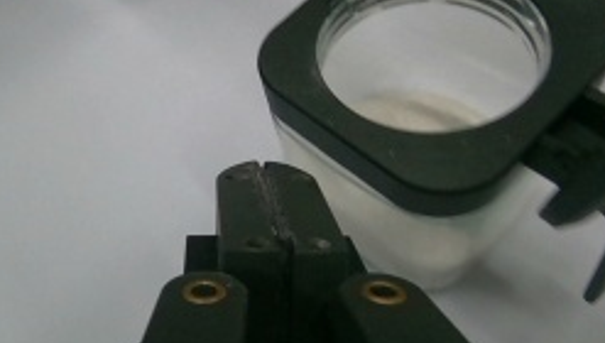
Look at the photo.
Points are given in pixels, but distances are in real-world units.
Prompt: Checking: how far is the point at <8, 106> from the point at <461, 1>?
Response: 0.228m

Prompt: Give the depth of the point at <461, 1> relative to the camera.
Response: 0.160m

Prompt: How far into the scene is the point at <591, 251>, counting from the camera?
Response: 0.192m

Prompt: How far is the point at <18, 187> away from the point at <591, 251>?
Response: 0.237m

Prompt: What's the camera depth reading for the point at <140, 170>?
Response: 0.234m

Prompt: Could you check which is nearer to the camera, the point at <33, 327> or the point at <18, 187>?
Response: The point at <33, 327>

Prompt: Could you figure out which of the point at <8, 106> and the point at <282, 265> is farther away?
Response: The point at <8, 106>

